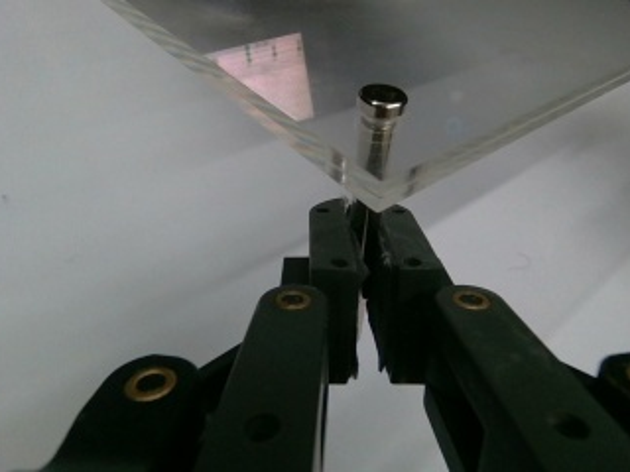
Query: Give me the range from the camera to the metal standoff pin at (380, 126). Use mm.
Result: Around 81 mm.
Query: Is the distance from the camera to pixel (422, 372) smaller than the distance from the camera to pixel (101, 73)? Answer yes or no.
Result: Yes.
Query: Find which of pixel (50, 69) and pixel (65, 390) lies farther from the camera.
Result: Pixel (50, 69).
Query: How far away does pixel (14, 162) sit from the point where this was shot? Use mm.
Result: Around 167 mm.
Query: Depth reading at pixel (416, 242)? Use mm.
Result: Around 86 mm.
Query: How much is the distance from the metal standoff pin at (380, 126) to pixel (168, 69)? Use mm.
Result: Around 168 mm.
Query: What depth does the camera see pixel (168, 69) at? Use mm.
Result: Around 213 mm.
